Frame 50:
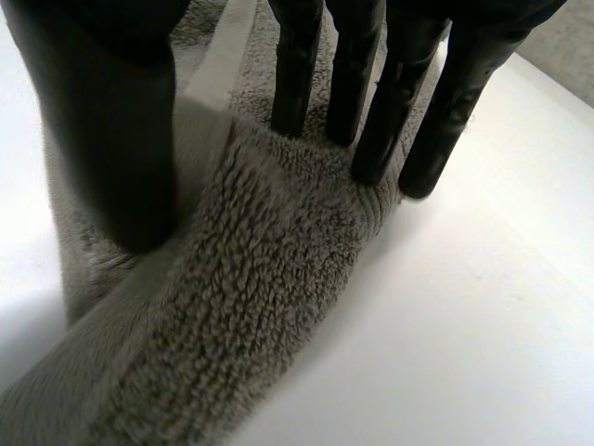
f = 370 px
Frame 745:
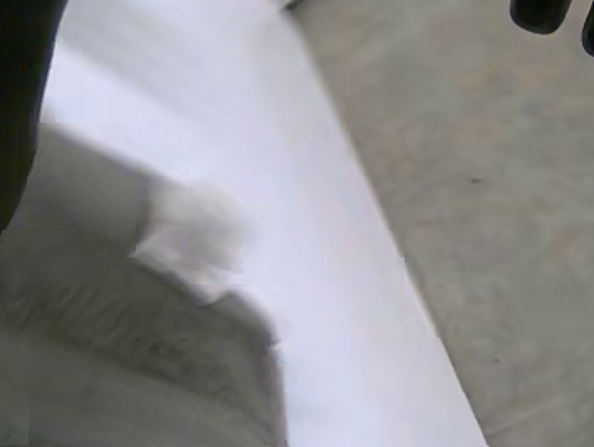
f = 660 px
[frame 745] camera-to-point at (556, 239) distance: 57.3 cm
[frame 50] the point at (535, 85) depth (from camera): 53.6 cm
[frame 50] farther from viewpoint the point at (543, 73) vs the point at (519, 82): the point at (543, 73)
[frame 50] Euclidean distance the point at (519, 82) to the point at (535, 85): 3.7 cm
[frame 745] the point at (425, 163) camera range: 67.4 cm
